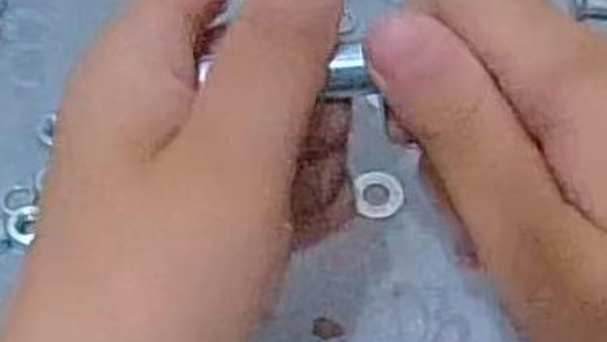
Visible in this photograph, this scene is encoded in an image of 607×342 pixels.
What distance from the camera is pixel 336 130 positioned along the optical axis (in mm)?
207

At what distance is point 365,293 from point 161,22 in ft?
0.398

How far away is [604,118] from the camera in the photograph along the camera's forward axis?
17.3 centimetres

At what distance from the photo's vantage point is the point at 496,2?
7.40 inches

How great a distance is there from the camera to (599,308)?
172mm

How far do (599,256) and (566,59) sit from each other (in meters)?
0.037

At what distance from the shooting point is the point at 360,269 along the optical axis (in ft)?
0.928

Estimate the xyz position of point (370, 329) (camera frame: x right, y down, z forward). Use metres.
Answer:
(0.019, 0.045, 0.276)

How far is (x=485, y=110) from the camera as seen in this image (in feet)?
0.597

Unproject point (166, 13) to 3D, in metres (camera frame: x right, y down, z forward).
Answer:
(-0.028, -0.032, 0.190)

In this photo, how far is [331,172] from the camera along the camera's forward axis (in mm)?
213

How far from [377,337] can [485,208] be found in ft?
0.334

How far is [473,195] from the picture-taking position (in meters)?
0.183

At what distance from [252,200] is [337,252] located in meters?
0.111

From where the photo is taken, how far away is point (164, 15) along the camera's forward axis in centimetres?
19.0

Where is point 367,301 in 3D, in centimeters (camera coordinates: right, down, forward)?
(1.8, 3.8, 27.9)
